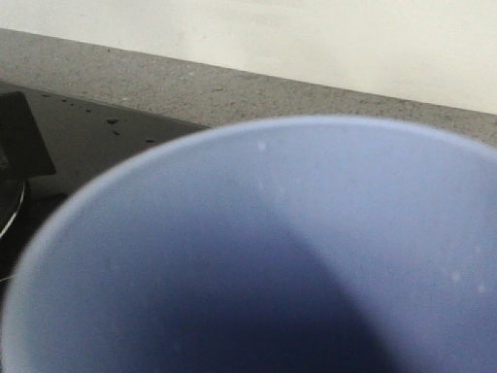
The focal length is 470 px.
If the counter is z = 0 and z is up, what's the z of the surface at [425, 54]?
3.5 cm.

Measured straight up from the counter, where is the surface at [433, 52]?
3.8 cm.

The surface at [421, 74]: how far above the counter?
2.0 cm.

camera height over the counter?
17.9 cm.

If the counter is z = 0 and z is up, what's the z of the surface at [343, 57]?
2.3 cm.

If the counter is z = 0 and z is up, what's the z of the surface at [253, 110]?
0.0 cm.

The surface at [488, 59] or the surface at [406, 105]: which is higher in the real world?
The surface at [488, 59].

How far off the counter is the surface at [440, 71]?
2.5 cm.

